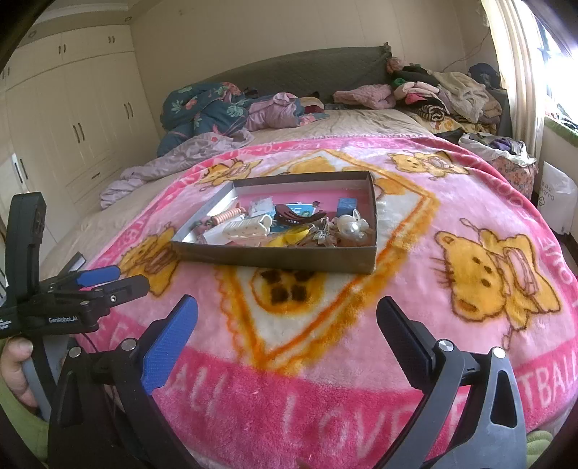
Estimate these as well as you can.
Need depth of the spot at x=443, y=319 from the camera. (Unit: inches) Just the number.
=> 6.8
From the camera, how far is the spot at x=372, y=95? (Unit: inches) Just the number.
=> 51.0
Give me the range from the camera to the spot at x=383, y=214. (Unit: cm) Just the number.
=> 33.4
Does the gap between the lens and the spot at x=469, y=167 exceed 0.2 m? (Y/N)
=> Y.
